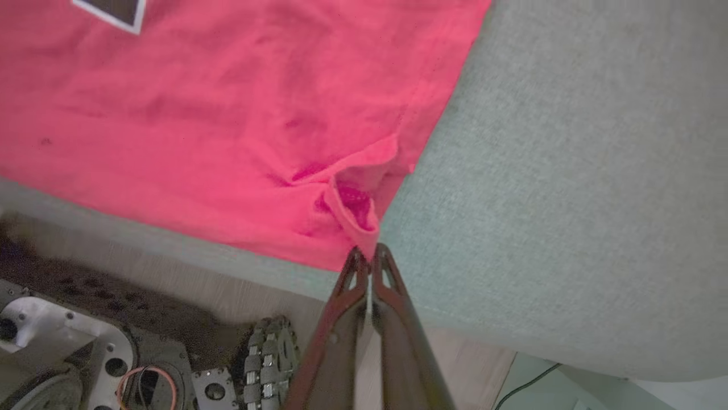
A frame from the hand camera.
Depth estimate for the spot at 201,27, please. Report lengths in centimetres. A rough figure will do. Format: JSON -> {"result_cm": 12}
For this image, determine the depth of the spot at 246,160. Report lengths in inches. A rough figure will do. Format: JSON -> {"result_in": 5}
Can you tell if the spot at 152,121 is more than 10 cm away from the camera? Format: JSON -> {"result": true}
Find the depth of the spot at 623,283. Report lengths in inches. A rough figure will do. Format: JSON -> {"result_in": 6}
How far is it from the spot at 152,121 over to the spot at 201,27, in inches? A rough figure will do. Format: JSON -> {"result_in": 2}
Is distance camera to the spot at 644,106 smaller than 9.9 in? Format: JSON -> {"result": true}
